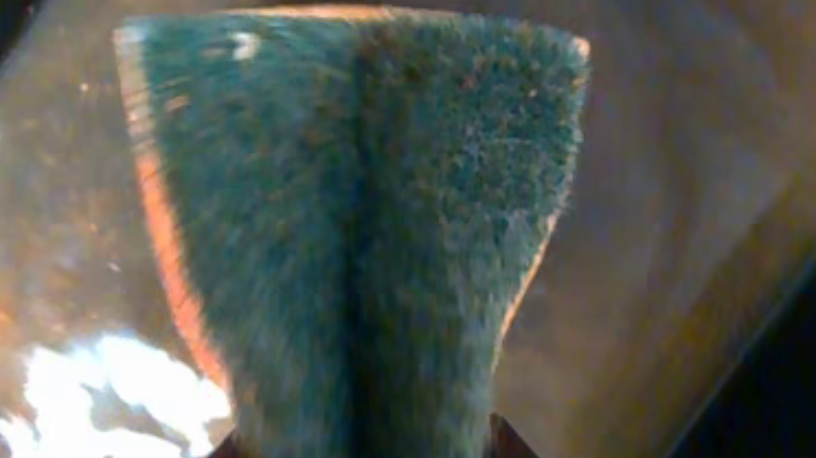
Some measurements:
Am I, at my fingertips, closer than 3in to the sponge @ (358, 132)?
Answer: Yes.
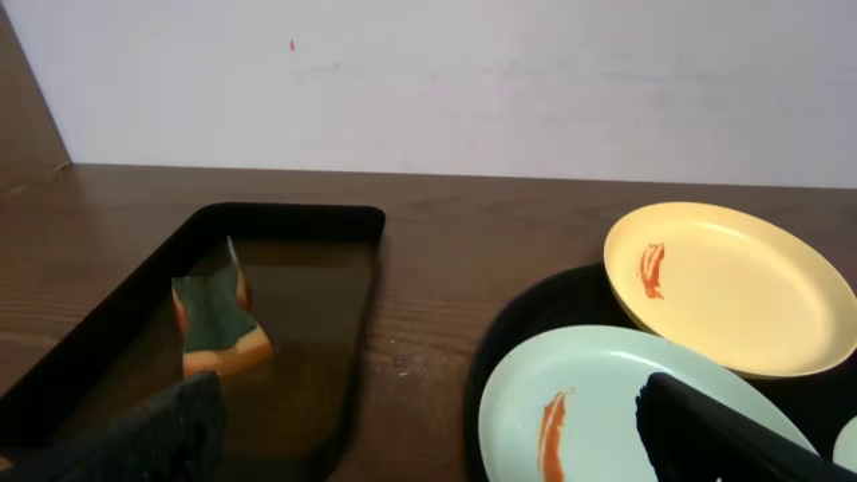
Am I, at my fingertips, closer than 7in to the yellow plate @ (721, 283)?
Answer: No.
